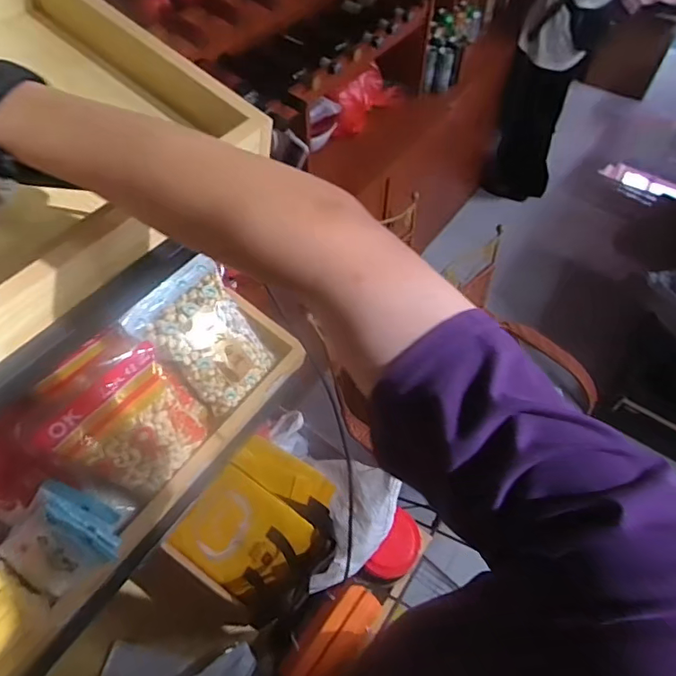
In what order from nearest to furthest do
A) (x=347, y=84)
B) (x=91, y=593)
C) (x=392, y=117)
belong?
(x=91, y=593), (x=347, y=84), (x=392, y=117)

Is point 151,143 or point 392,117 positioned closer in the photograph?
point 151,143

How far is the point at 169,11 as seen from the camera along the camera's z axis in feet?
2.75

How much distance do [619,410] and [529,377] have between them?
1583mm

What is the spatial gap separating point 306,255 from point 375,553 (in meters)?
0.68

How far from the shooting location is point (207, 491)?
33.87 inches

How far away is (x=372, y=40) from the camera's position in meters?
1.37

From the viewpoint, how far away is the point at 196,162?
278 mm

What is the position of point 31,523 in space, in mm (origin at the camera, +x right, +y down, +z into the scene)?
(-346, 209, 566)

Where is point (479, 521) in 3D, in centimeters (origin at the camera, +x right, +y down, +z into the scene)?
(7.4, 9.6, 26.3)

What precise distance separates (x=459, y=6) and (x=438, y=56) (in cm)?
40.8

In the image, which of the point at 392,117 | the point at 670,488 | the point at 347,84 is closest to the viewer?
the point at 670,488

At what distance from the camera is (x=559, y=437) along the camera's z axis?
0.801 ft

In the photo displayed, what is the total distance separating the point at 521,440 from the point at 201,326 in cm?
51.0

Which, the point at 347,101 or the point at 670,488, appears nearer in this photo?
the point at 670,488

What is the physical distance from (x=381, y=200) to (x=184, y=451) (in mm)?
1209

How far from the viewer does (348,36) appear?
1.35m

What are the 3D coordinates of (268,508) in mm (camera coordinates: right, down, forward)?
(-114, 280, 823)

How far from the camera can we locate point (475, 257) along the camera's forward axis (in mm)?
1337

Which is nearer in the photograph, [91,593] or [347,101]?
[91,593]

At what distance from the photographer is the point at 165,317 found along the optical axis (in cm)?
65.5

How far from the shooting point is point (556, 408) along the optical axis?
25.0cm

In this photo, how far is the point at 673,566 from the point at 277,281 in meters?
0.23
